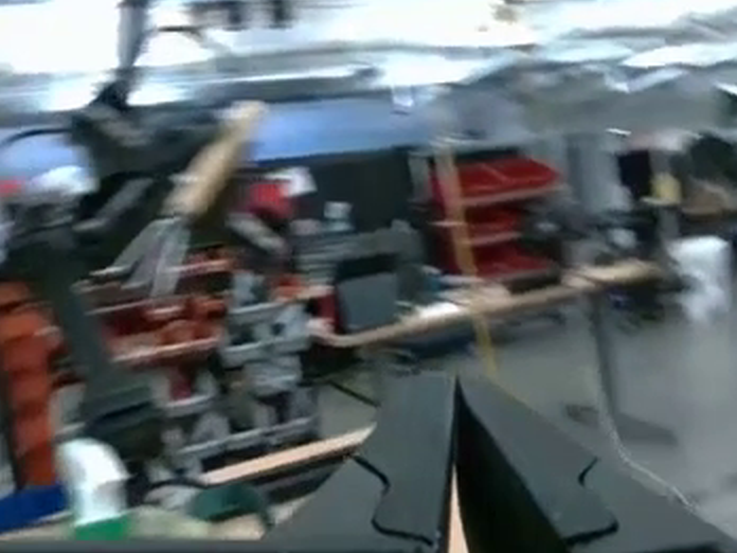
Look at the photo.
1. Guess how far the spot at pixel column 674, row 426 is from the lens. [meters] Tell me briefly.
About 3.08m from the camera.
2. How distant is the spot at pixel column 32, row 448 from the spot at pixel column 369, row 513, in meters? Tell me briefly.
Looks like 2.82m.
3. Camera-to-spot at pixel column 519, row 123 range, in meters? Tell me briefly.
Depth: 4.77m.
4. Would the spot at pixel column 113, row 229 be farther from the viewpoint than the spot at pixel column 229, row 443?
nope
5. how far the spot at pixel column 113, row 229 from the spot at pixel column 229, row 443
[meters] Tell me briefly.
Just about 1.89m.
